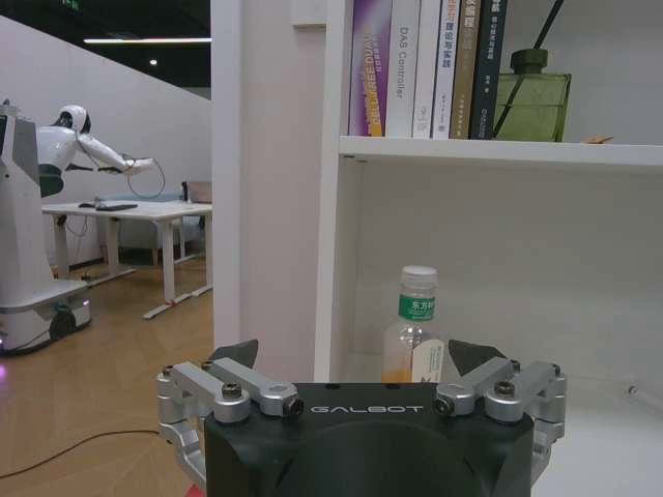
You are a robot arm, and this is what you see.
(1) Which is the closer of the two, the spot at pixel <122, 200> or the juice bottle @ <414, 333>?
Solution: The juice bottle @ <414, 333>.
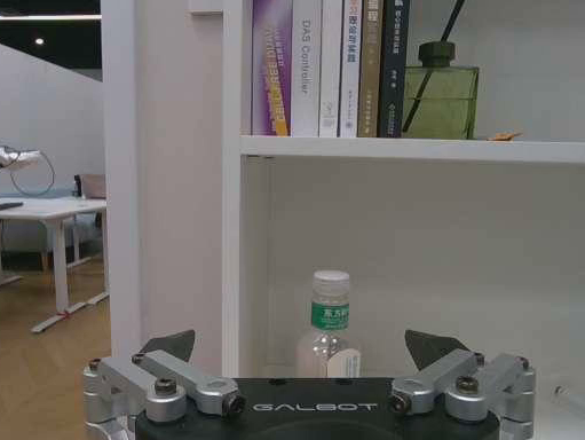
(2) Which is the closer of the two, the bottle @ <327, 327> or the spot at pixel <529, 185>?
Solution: The bottle @ <327, 327>.
